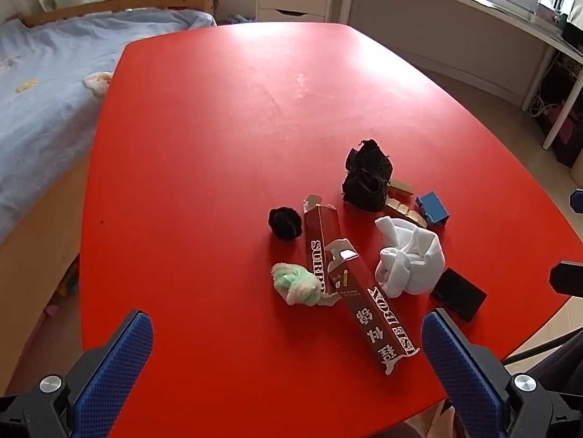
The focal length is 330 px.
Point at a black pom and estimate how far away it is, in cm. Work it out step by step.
Location: (285, 224)
Opposite edges: (285, 206), (285, 241)
Span in the image = 241 - 206 = 35 px
True span: about 2.6 cm
Depth = focal length * true span / span in the image = 330 * 2.6 / 35 = 24.5 cm
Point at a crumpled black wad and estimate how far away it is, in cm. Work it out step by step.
Location: (367, 174)
Opposite edges: (361, 209), (373, 139)
Span in the image = sqrt((373 - 361)^2 + (209 - 139)^2) = 71 px
True span: about 6.1 cm
Depth = focal length * true span / span in the image = 330 * 6.1 / 71 = 28.4 cm
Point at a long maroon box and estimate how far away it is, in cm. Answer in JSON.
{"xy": [352, 290], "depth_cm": 20.4}
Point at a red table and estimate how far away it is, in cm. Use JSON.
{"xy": [232, 130], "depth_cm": 34.3}
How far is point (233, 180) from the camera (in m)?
0.292
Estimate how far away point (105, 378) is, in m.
0.074
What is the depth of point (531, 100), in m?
1.564
